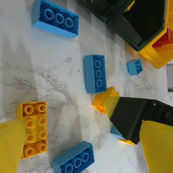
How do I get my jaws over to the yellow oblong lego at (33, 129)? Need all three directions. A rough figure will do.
6 centimeters to the left, then 6 centimeters down, then 5 centimeters forward

